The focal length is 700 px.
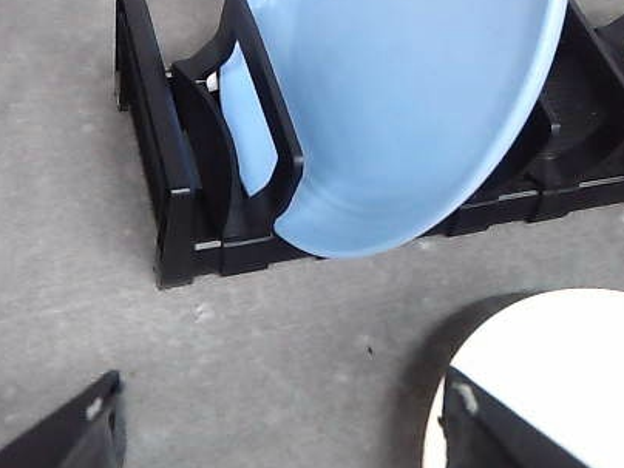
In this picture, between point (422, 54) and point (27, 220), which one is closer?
point (422, 54)

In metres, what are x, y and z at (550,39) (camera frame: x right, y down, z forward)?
(0.074, -0.061, 0.221)

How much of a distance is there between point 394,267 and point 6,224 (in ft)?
0.625

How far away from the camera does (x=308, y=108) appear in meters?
0.349

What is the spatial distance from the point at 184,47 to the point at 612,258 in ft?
0.887

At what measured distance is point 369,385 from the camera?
0.327 metres

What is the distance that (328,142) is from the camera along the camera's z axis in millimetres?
338

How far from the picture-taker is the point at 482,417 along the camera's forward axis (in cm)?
10.7

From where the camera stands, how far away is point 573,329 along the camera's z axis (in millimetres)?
355

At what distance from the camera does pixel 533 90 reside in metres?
0.226

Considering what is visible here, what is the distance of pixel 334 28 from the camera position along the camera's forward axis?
33.7 centimetres

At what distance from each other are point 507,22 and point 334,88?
106 millimetres

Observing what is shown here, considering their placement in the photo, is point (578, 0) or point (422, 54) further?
point (578, 0)

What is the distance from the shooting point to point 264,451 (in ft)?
0.983

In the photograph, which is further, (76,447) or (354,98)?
(354,98)

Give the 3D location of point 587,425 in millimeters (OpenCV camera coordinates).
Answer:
(131, 91, 342)

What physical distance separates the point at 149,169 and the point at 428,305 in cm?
15.5
